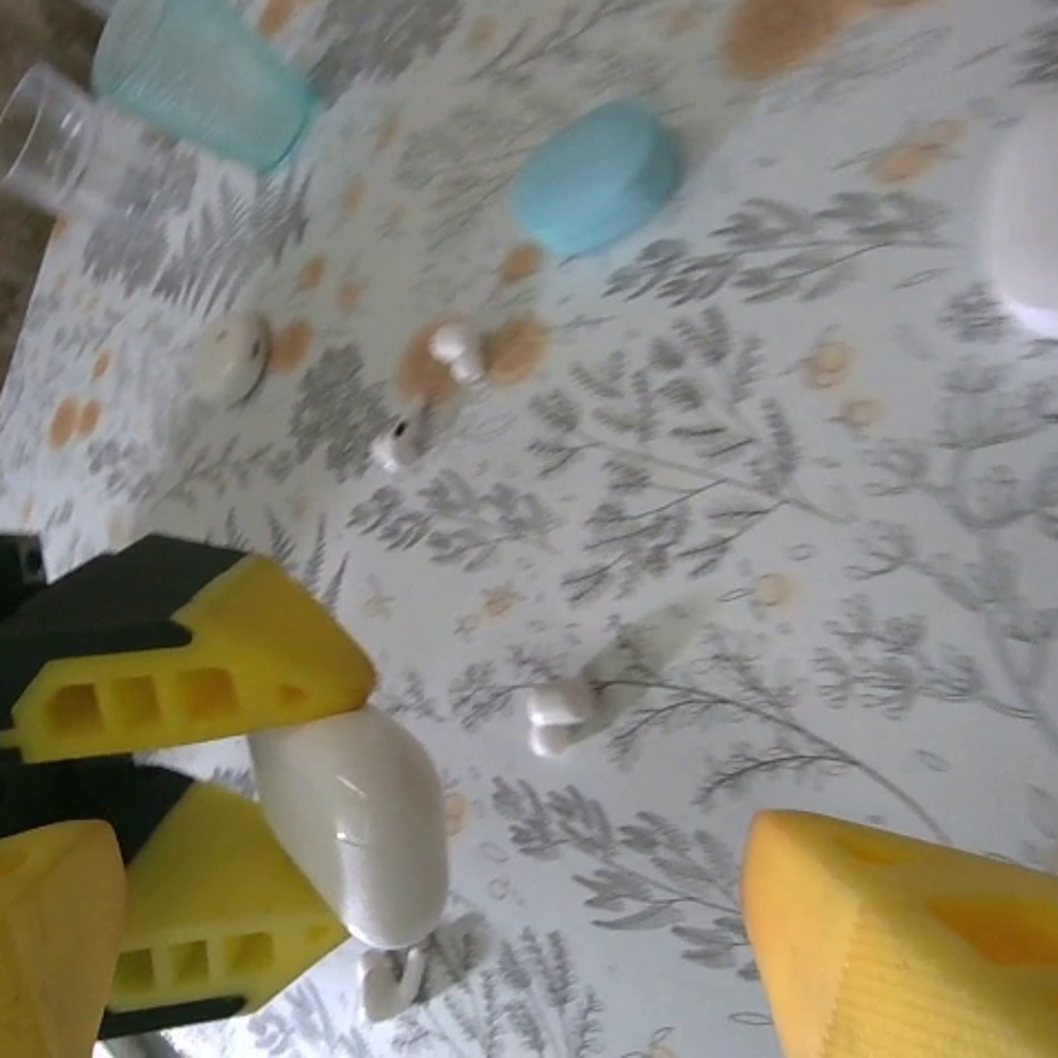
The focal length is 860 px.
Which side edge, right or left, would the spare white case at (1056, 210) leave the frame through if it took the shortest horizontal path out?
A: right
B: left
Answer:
A
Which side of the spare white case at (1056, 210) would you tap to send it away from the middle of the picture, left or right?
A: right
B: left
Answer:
B
